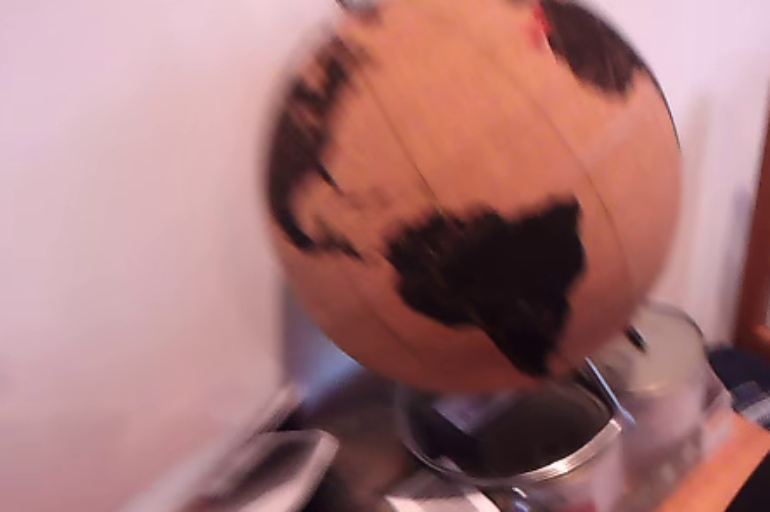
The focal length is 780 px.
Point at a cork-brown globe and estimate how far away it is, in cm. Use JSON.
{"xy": [469, 179], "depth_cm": 34.8}
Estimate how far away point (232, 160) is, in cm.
48.9
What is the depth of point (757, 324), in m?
0.85
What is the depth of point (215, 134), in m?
0.48
